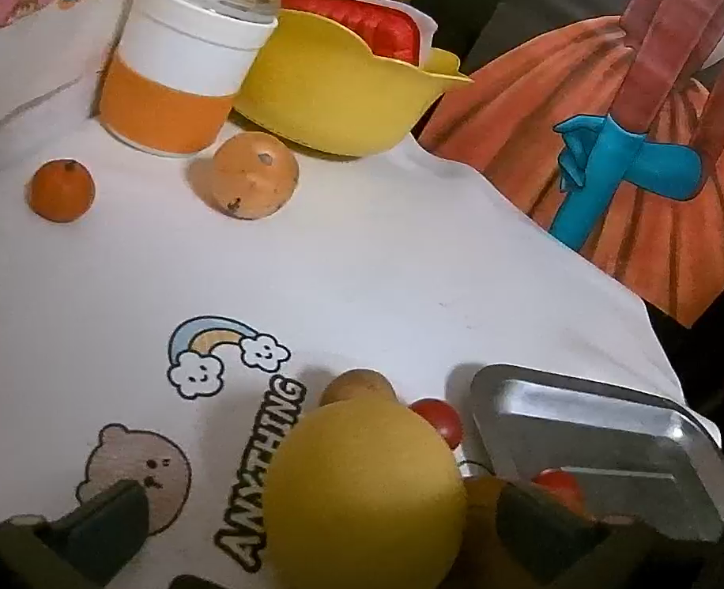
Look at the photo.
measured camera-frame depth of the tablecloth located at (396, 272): 339 mm
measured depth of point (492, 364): 311 mm
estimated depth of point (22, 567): 70 mm
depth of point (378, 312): 296 mm
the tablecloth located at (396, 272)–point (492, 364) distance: 77 mm
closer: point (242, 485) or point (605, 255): point (242, 485)
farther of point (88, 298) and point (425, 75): point (425, 75)
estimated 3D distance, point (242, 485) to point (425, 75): 282 mm
